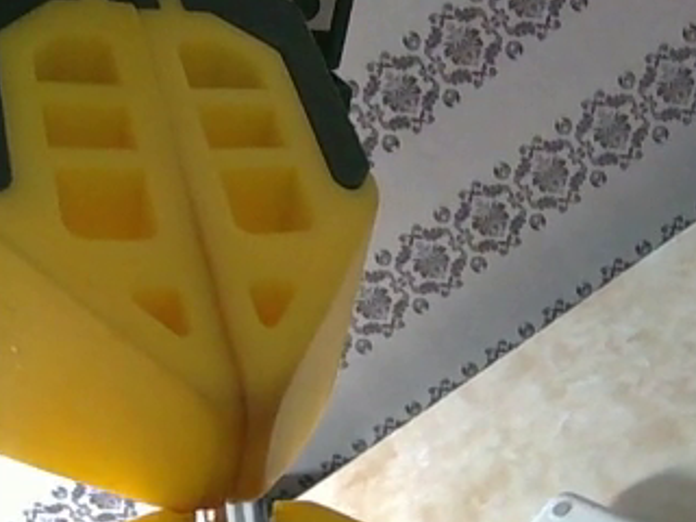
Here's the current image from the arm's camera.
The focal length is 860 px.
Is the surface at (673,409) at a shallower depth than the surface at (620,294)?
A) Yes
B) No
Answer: A
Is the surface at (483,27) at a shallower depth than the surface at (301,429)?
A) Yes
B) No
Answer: B
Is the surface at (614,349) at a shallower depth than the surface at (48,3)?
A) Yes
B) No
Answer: B
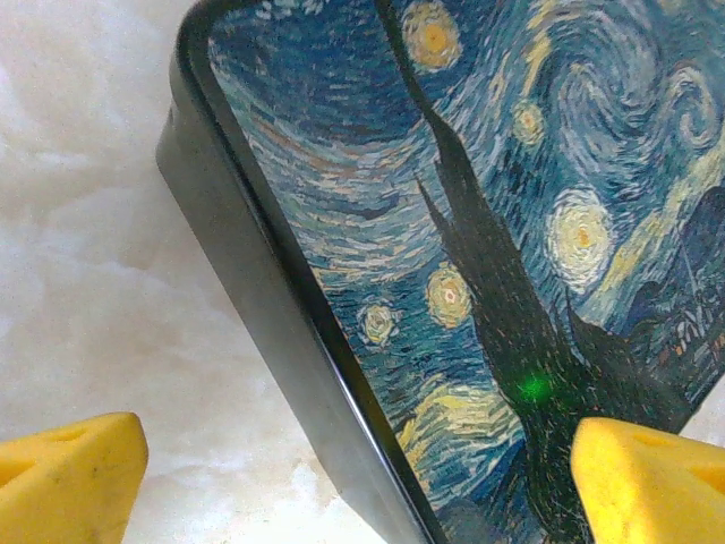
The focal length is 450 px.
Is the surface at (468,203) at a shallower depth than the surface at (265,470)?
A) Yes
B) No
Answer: A
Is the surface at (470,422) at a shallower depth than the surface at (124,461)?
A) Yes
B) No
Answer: B
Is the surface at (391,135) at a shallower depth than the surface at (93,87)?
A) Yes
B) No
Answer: A
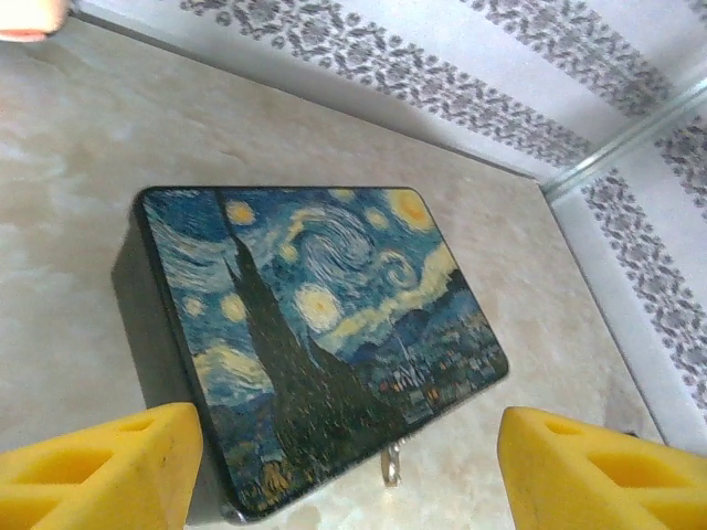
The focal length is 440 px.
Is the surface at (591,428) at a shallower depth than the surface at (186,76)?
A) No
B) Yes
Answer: B
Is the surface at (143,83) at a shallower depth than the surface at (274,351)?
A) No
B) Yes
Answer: A
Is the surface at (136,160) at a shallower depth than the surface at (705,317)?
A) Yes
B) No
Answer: A
